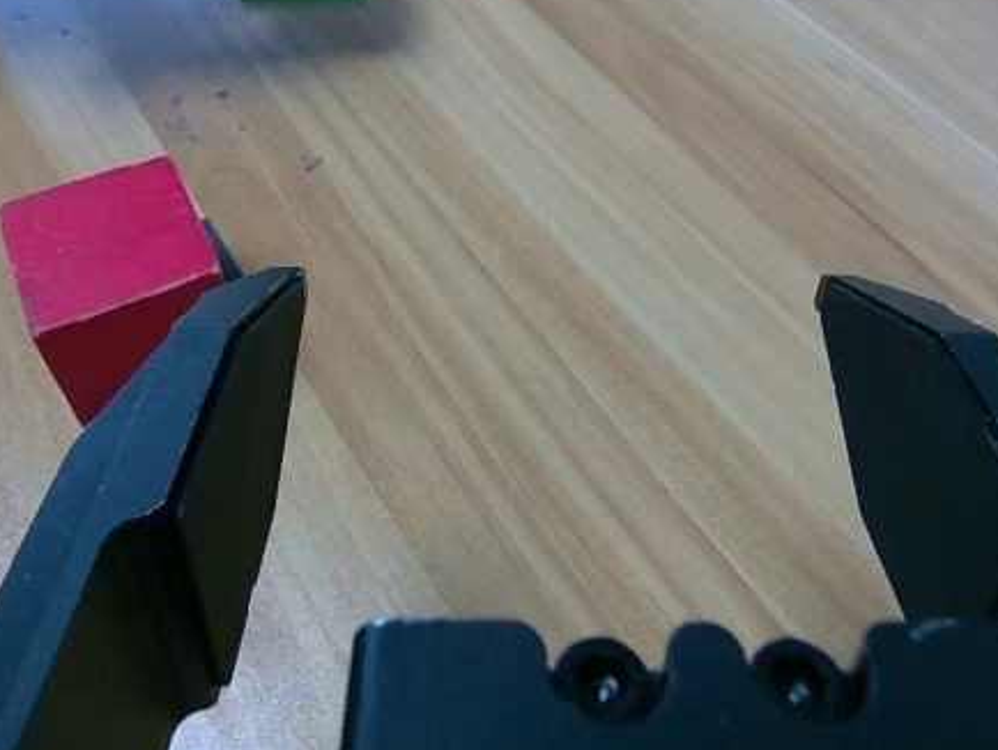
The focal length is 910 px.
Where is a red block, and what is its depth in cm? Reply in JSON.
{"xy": [113, 258], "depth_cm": 19.5}
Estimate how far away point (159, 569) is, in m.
0.080
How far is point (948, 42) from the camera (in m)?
0.322
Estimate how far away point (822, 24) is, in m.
0.325
